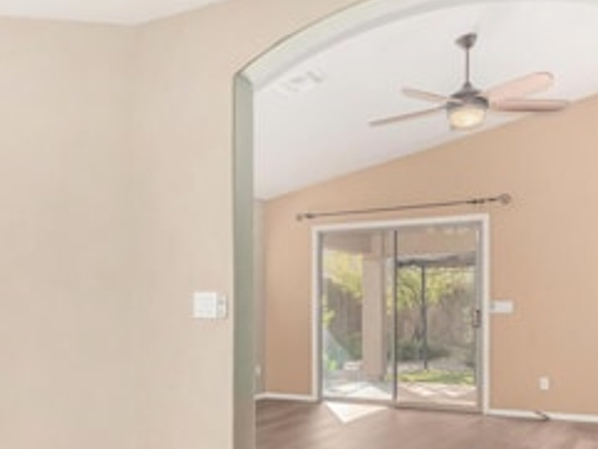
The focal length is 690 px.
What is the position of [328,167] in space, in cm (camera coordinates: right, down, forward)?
(26, -65, 871)

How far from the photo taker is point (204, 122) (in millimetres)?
3459

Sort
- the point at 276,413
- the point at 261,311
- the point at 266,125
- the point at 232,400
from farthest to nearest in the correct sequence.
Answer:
the point at 261,311, the point at 276,413, the point at 266,125, the point at 232,400

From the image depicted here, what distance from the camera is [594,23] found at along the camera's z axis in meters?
6.22

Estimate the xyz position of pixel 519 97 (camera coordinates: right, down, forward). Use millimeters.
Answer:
(1601, -945, 6209)

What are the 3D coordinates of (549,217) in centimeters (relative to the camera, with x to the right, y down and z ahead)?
(252, -2, 844)

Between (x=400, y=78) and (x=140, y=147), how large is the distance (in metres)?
3.24

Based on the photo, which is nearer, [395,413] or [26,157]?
[26,157]

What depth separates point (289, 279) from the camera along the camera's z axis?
937cm

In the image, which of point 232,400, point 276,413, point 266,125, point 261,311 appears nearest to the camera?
point 232,400

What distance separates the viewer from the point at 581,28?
6306 millimetres

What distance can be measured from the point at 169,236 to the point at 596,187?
6052 mm

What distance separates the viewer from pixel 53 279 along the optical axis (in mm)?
3291

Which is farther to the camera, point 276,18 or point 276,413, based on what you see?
point 276,413

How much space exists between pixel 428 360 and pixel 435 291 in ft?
2.71

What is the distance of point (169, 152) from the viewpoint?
3.50m

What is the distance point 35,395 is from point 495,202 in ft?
21.2

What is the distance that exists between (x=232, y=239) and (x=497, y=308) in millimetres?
5784

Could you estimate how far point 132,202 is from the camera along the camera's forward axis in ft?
11.6

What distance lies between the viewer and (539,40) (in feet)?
20.9

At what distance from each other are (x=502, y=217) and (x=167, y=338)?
593cm

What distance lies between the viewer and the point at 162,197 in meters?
3.49

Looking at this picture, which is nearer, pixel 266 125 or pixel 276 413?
pixel 266 125
